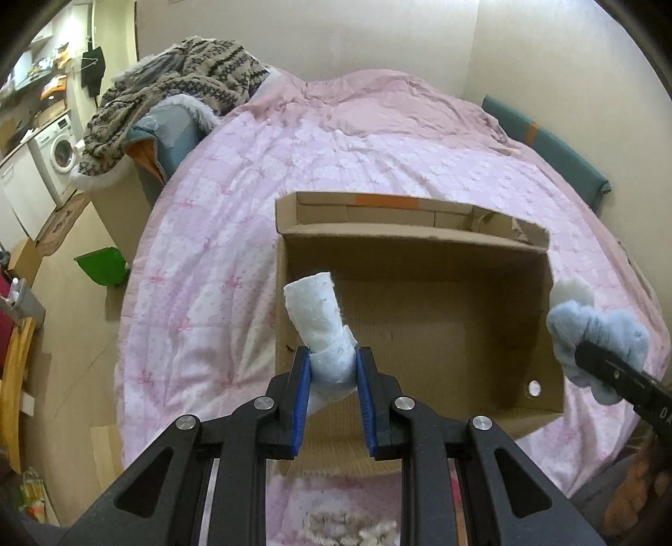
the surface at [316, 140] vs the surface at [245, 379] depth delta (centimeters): 38.9
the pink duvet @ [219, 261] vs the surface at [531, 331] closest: surface at [531, 331]
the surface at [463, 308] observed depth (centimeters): 29.3
